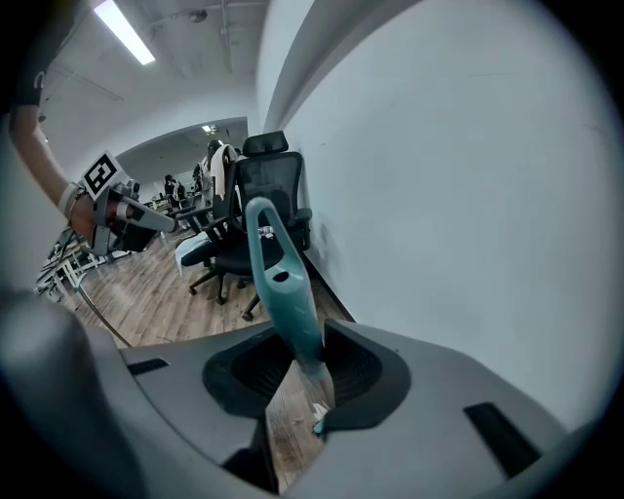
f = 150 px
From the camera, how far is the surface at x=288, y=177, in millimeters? Roughly 990mm
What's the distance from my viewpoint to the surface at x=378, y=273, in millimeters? Roughly 526mm
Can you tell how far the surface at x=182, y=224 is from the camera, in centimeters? Roughly 322.4cm
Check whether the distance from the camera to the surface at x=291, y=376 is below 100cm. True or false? True
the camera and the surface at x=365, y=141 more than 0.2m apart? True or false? True
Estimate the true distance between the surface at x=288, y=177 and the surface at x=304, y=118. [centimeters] Roughly 42.0cm
